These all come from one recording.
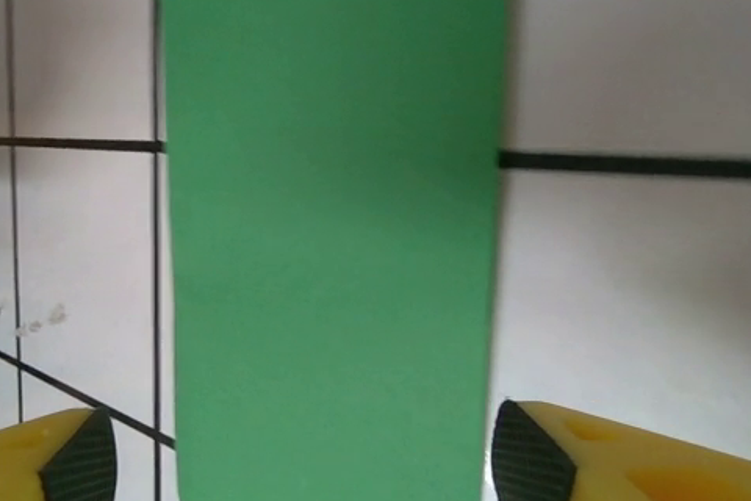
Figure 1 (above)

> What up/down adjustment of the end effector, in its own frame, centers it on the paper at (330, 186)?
0.6cm up
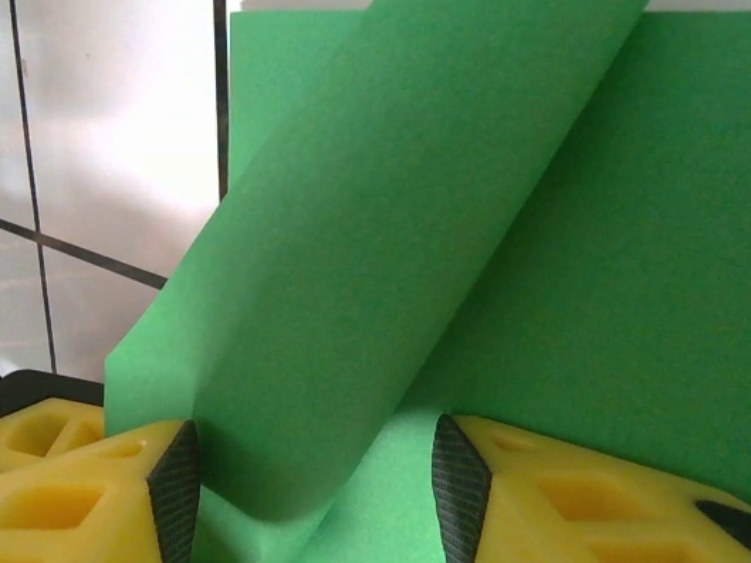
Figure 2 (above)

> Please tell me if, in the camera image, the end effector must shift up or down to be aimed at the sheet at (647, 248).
up
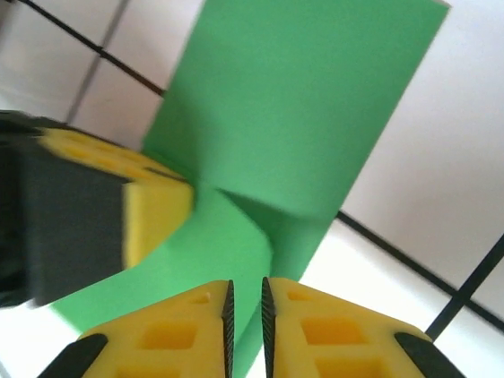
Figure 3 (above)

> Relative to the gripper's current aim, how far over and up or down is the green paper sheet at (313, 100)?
2.7cm right, 3.3cm up
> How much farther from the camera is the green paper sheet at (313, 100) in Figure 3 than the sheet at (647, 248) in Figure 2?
7.3cm
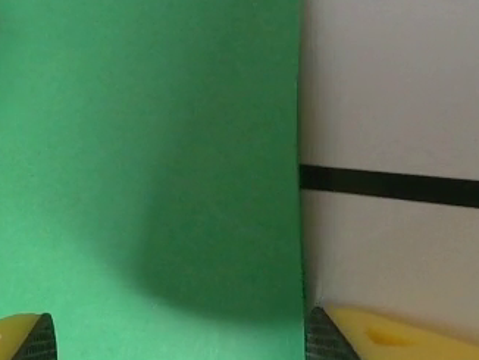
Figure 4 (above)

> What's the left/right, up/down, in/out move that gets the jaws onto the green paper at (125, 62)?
1.0cm left, 3.6cm up, 3.1cm forward
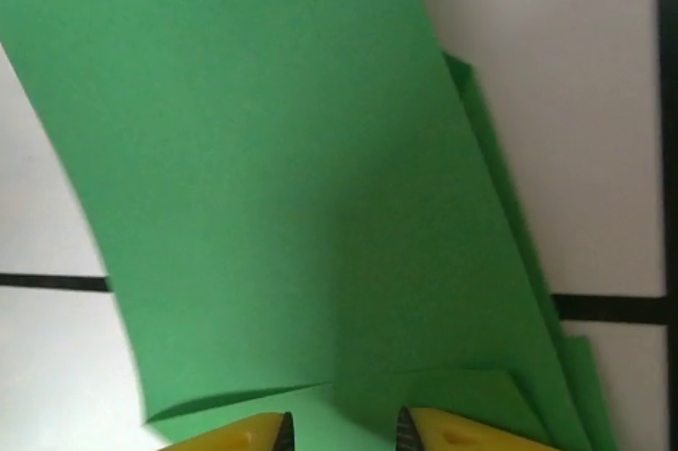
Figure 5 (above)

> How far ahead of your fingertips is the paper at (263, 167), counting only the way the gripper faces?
2.6cm
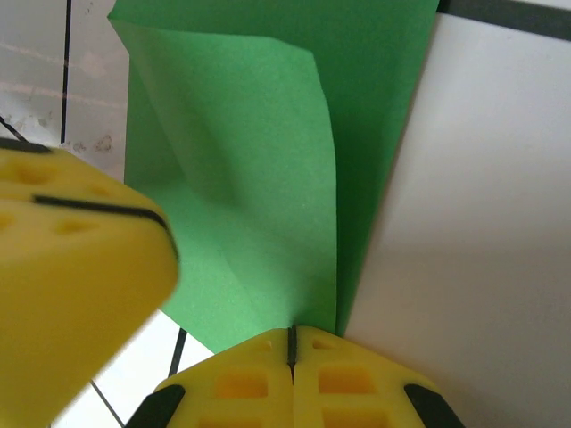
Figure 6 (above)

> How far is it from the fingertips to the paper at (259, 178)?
4.5cm
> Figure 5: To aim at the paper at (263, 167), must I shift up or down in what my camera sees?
up
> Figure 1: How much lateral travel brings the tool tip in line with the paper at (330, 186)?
0.8cm right
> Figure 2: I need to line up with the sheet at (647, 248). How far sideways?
4.0cm right
